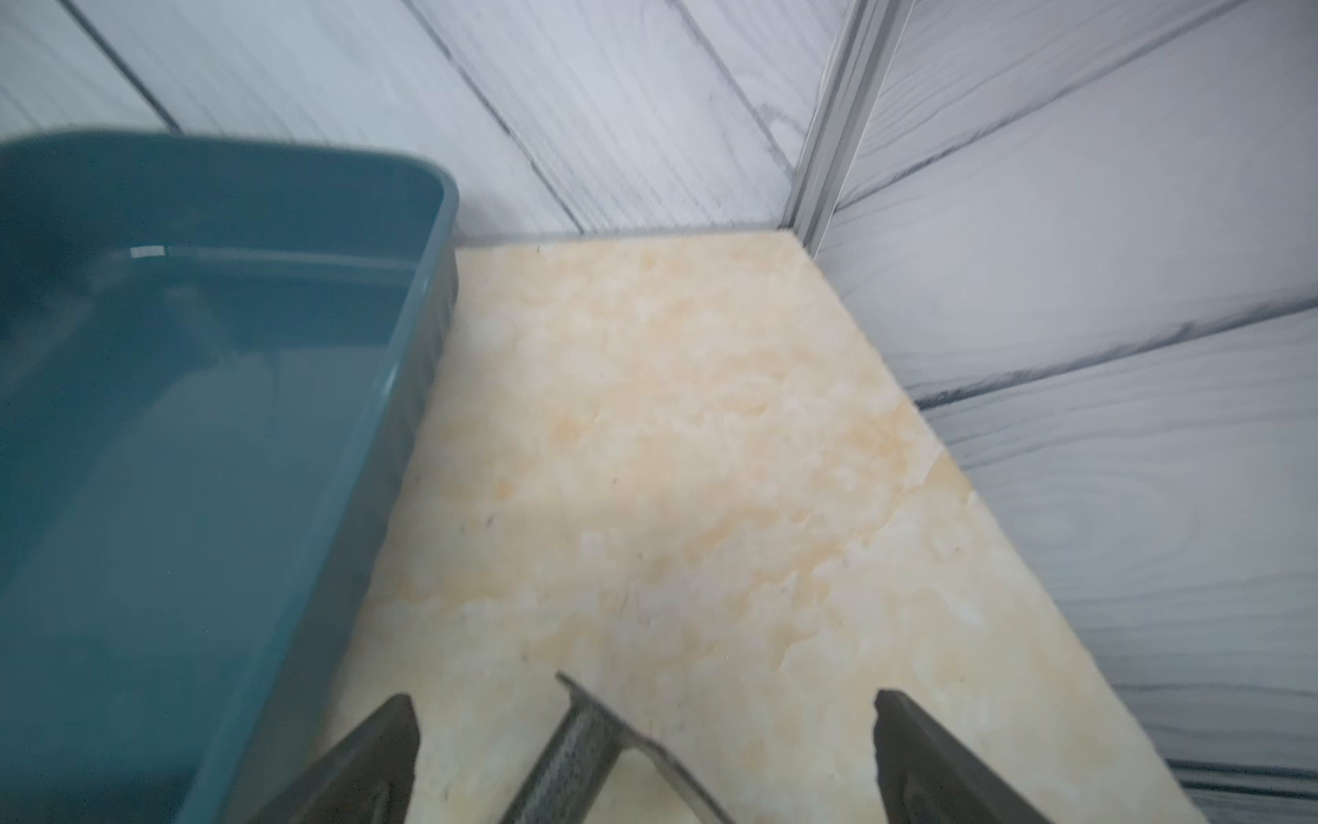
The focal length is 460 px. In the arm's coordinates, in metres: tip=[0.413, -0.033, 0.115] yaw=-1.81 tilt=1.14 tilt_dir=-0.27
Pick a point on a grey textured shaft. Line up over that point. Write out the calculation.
Grey textured shaft: pixel (578, 743)
Spot straight below the gripper: (630, 758)
Offset right in the image ≈ -0.017 m
Offset up in the image ≈ 0.000 m
Image right, in the arm's axes = (cos(yaw), sin(yaw)) = (cos(-1.81), sin(-1.81)) = (-0.237, -0.972)
Image up, in the arm's axes = (-sin(yaw), cos(yaw)) = (0.972, -0.237)
Move = offset right × image right + offset up × image up = -0.017 × (-0.237, -0.972) + 0.000 × (0.972, -0.237) = (0.004, 0.017) m
Target = tip + move = (0.413, -0.033) + (0.004, 0.017) = (0.417, -0.016) m
Distance to move = √(0.004² + 0.017²) = 0.017 m
Already lined up (within 0.02 m)? 0.017 < 0.02, so yes
